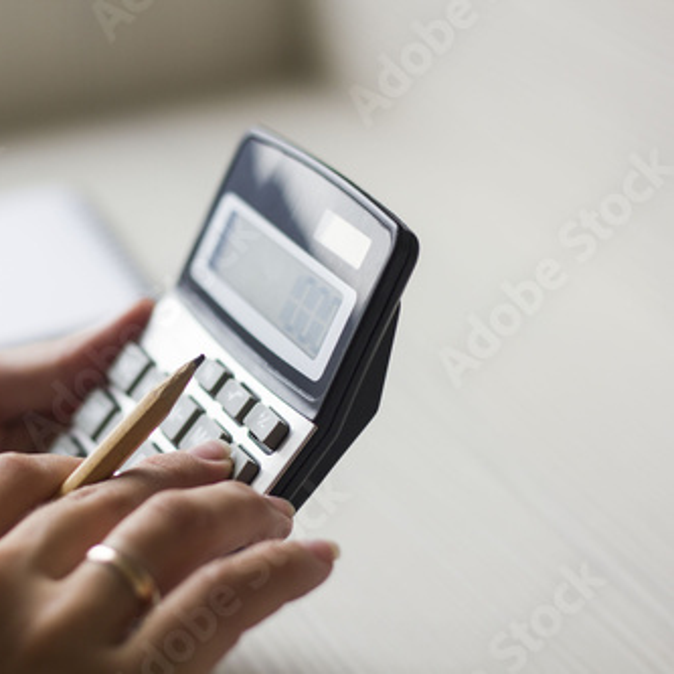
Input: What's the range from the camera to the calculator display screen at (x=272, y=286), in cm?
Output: The camera is 62.0 centimeters from the calculator display screen at (x=272, y=286).
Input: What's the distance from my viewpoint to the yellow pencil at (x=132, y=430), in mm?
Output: Close to 547 millimeters.
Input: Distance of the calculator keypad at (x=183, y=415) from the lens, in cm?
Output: The calculator keypad at (x=183, y=415) sits about 61.1 centimeters away.
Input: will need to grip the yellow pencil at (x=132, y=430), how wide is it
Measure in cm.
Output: That'd be about 0.8 centimeters.
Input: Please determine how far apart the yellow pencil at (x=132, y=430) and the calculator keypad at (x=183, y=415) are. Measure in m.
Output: About 0.066 meters apart.
